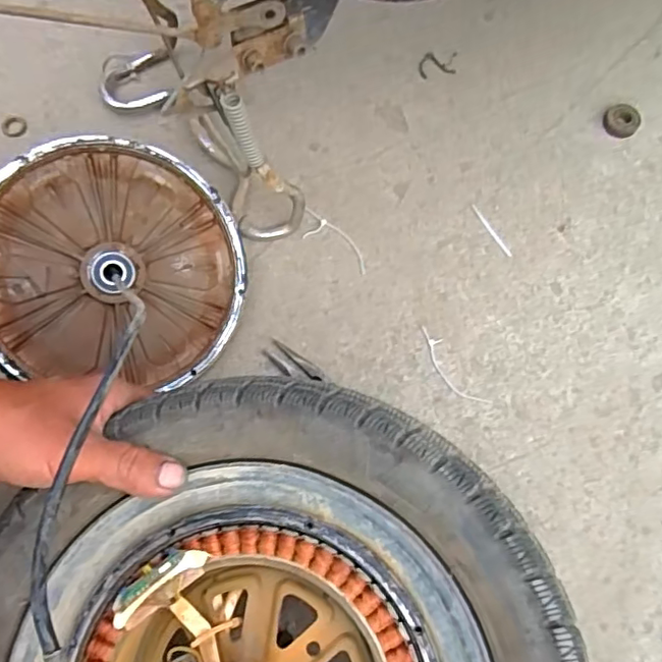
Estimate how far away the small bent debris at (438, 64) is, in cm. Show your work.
Endpoints: (417, 70), (456, 70)
True span ≈ 4.1 cm
Apparent span = 456 − 417 = 39 px
Focal length ≈ 580 px
Depth = focal length × true span / apparent span = 580 × 4.1 / 39 = 61.0 cm
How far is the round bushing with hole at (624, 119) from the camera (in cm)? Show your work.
Endpoints: (601, 121), (641, 121)
True span ≈ 4.0 cm
Apparent span = 641 − 601 = 40 px
Depth = focal length × true span / apparent span = 580 × 4.0 / 40 = 58.0 cm
